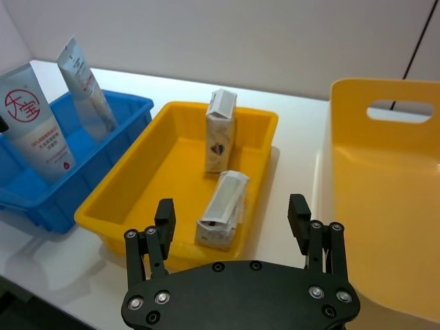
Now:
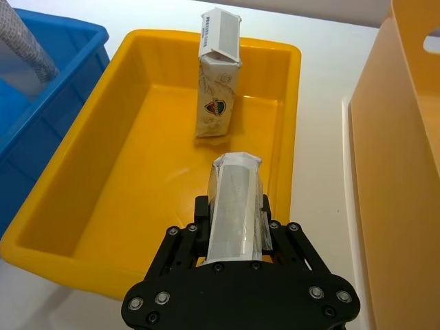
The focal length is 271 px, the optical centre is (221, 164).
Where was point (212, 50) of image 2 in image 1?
[214, 111]
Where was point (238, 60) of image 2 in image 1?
[230, 117]
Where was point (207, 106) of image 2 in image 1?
[211, 148]
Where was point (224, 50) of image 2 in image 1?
[221, 111]
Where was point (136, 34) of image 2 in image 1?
[171, 104]
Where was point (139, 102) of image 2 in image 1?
[169, 148]
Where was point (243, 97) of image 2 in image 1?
[242, 147]
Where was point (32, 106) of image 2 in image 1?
[102, 143]
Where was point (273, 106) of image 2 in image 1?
[261, 153]
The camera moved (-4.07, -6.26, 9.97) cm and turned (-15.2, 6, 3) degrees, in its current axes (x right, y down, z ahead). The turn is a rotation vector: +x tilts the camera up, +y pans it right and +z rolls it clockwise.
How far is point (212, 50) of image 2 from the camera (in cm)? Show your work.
In image 1: (214, 111)
Lens distortion: small
Without the rotation = (214, 111) rotated by (15.2, -6, -3) degrees = (178, 31)
Parallax in x = 178 − 212 = -34 px
Pixels from centre = 178 − 221 = -43 px
Depth = (focal length × move right − pixels from centre × move ahead) / parallax = (271 × (-4.07) − (-43) × 9.97) / (-34) = (-1102.97 − (-428.71)) / (-34) = -674.26 / (-34) = 19.8 cm
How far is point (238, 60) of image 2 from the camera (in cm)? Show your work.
In image 1: (230, 117)
Lens distortion: small
Without the rotation = (230, 117) rotated by (15.2, -6, -3) degrees = (196, 37)
Parallax in x = 196 − 238 = -42 px
Pixels from centre = 196 − 221 = -25 px
Depth = (focal length × move right − pixels from centre × move ahead) / parallax = (271 × (-4.07) − (-25) × 9.97) / (-42) = (-1102.97 − (-249.25)) / (-42) = -853.72 / (-42) = 20.3 cm
